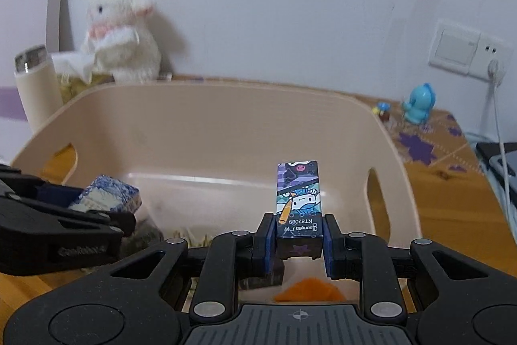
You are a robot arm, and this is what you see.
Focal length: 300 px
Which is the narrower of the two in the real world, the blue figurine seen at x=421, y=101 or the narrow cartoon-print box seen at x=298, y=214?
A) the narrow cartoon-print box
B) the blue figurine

A

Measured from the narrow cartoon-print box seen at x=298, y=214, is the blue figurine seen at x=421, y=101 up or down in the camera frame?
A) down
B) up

B

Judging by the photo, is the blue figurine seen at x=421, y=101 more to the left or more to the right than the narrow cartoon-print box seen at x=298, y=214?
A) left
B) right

B

